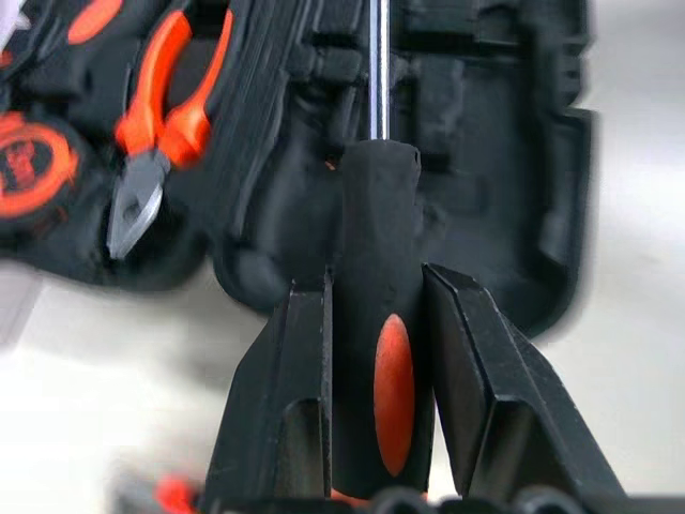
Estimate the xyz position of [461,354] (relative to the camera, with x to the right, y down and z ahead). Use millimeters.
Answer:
(19, 15, 66)

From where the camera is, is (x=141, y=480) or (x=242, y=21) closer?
(x=141, y=480)

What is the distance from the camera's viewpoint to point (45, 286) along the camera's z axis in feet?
0.579

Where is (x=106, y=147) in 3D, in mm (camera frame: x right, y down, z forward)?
(-99, -47, 176)

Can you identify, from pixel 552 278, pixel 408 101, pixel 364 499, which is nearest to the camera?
pixel 364 499

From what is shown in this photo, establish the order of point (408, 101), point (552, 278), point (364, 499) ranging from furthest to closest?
point (408, 101), point (552, 278), point (364, 499)

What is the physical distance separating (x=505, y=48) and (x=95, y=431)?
232 millimetres

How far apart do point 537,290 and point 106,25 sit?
0.214 meters

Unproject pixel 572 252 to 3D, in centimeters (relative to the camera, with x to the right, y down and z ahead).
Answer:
(8.2, -0.2, 14.9)

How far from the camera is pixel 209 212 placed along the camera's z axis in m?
0.158

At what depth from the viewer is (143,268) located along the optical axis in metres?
0.157

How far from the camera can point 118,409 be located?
0.158 m

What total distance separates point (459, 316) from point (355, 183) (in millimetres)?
39

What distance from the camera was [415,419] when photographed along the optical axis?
7.9 cm

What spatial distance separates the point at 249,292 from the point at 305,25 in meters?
0.124

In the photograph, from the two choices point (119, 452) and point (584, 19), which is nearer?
point (119, 452)

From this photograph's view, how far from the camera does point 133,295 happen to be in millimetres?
156

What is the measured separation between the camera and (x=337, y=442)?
0.077 meters

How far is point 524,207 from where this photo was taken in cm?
16.3

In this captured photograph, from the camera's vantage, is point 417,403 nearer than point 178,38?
Yes

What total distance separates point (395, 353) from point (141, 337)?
0.125 meters

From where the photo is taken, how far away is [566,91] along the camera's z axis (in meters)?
0.174

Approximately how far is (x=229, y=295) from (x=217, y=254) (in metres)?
0.016
